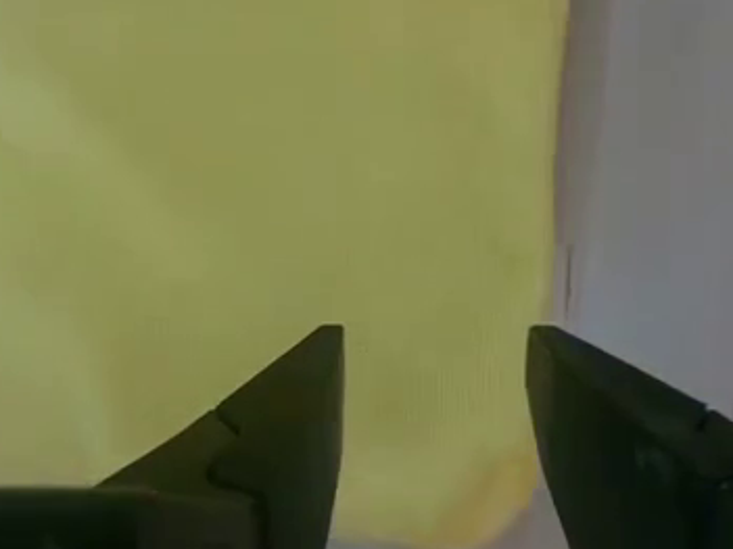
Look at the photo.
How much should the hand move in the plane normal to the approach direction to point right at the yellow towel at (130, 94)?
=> Left 85 mm, then up 22 mm
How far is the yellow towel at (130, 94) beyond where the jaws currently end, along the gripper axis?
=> 115 mm
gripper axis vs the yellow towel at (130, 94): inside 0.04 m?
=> No
